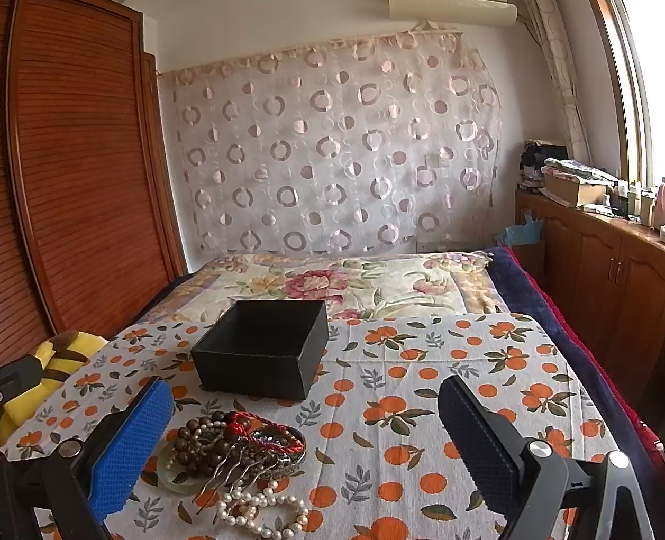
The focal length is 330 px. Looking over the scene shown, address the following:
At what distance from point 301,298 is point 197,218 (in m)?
1.528

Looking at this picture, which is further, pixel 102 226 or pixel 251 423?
pixel 102 226

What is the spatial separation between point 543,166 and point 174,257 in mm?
2227

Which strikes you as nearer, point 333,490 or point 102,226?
point 333,490

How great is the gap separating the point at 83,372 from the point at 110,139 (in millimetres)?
1044

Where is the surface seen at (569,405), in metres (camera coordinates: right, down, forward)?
(0.250, 0.134, 0.249)

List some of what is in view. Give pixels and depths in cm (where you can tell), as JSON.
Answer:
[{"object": "white pearl bracelet", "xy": [263, 509]}, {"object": "red cord bracelet", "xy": [271, 432]}, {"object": "metal hair comb", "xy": [249, 466], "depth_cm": 22.3}]

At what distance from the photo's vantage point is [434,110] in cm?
191.1

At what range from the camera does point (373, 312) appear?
1.048m

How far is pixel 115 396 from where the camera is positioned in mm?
328

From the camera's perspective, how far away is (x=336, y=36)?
1.828m

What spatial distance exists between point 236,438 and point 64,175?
107.1cm

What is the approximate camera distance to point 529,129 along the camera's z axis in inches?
73.16

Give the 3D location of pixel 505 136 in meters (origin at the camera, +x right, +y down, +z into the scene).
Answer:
(1.212, -0.937, 1.901)

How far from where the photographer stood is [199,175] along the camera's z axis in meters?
2.219

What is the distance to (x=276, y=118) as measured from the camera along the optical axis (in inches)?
80.53

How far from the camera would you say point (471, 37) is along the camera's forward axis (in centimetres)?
168.9
